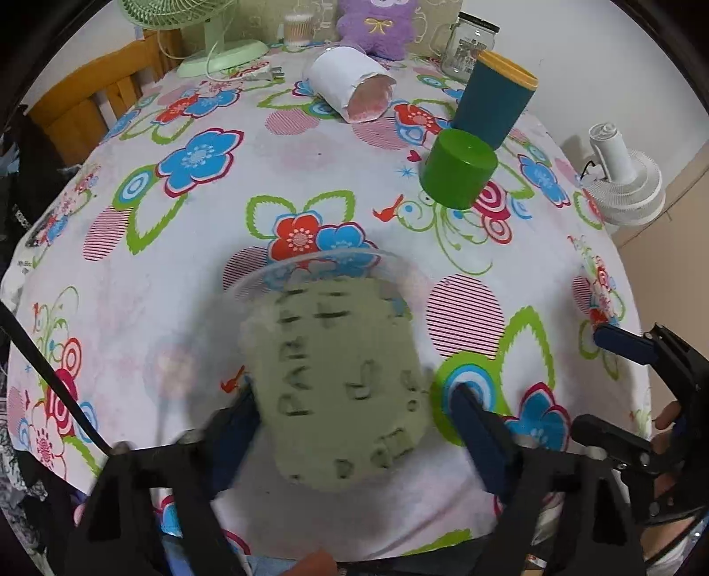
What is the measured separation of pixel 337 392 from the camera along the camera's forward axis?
8.9 cm

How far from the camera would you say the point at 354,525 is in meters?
0.111

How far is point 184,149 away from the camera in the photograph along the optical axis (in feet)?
0.616

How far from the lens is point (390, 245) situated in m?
0.173

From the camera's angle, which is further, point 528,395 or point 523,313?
point 523,313

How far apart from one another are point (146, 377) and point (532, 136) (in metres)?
0.530

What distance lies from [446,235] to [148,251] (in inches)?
8.48

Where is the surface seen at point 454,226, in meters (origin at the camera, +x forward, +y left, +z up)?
(0.187, -0.072, 0.062)

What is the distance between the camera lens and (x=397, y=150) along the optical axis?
0.212 m

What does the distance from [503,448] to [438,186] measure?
0.585 feet

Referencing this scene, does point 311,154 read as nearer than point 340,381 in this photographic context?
No

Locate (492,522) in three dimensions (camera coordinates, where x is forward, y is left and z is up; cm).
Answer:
(11.6, -8.5, -13.4)

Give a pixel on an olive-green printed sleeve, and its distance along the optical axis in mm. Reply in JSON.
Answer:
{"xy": [336, 377], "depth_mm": 89}

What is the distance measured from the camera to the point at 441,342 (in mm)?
154

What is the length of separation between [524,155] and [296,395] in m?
0.366

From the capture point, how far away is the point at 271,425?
0.281ft

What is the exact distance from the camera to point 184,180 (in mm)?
174

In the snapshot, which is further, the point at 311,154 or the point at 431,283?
the point at 311,154
